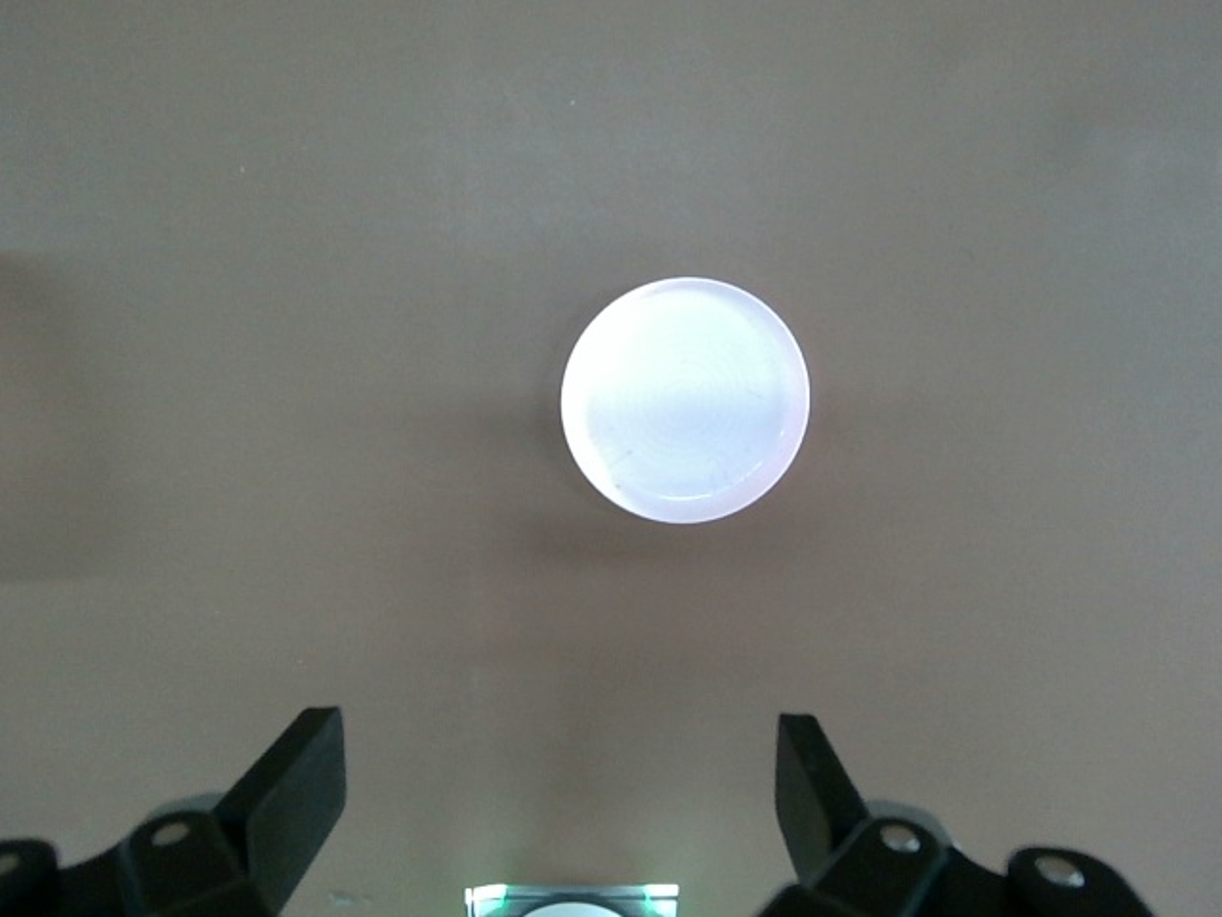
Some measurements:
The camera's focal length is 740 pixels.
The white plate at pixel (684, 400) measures 184 millimetres across.
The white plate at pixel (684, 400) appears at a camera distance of 563 millimetres.
